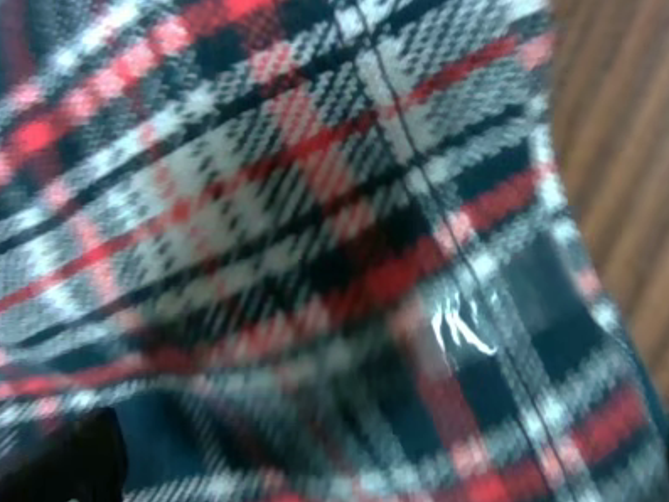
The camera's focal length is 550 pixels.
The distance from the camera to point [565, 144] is 104 millimeters.
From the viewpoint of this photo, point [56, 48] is 143 millimeters away.
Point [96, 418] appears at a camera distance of 91 millimeters.
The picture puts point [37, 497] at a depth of 76 millimeters.
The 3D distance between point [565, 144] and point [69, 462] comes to 100 millimeters.
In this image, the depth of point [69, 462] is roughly 83 millimeters.
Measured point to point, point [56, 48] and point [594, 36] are 126 millimeters apart.
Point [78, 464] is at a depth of 85 millimeters.
